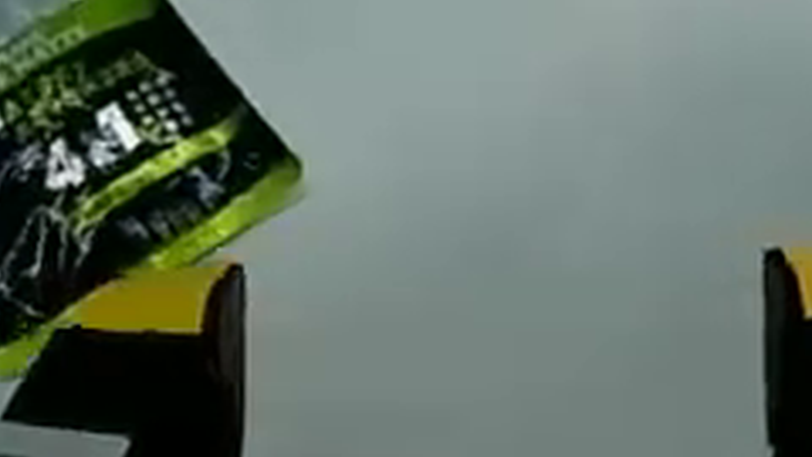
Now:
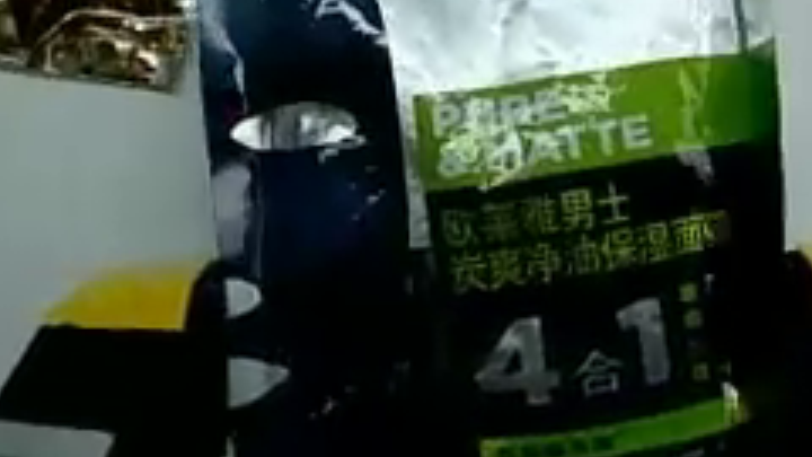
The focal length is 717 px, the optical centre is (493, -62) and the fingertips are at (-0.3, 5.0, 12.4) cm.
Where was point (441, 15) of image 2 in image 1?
out of view
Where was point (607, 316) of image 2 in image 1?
[93, 121]
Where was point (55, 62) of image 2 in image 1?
out of view
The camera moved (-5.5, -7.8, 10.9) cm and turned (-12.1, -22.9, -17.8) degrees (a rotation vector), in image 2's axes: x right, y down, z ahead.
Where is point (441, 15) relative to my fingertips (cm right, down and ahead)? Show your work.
In image 1: out of view, so can't triangulate
Depth ≈ 13.3 cm
Right of the camera = (x - centre x) × depth / focal length = (441 - 493) × 13.3 / 717 = -1.0 cm
Down from the camera = (y - centre y) × depth / focal length = (15 - (-62)) × 13.3 / 717 = 1.4 cm
From the fingertips = (right, down, depth) - fingertips = (-1.0, 1.4, 13.3) - (-0.3, 5.0, 12.4) = (-0.7, -3.6, 0.9) cm
Would the fingertips close on that exact spot? no
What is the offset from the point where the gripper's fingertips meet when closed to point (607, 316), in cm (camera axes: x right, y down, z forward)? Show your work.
In image 1: (93, 121)
Lens distortion: significant, but it mostly cancels in the depth
Corrected for the turn = (93, 121) rotated by (12.1, 22.9, 17.8) degrees = (406, -118)
Shift in y = -118 - 316 = -434 px
Pixels from centre = -118 - (-62) = -56 px
Depth = (focal length × move down - pixels from centre × move ahead) / shift = (717 × (-7.8) - (-56) × 10.9) / (-434) = (-5592.6 - (-610.4)) / (-434) = -4982.2 / (-434) = 11.5 cm
Right of the camera ≈ 2.0 cm
Down from the camera ≈ 6.8 cm
From the fingertips = (right, down, depth) - fingertips = (2.0, 6.8, 11.5) - (-0.3, 5.0, 12.4) = (2.3, 1.8, -0.9) cm
Would the fingertips close on that exact spot? maybe
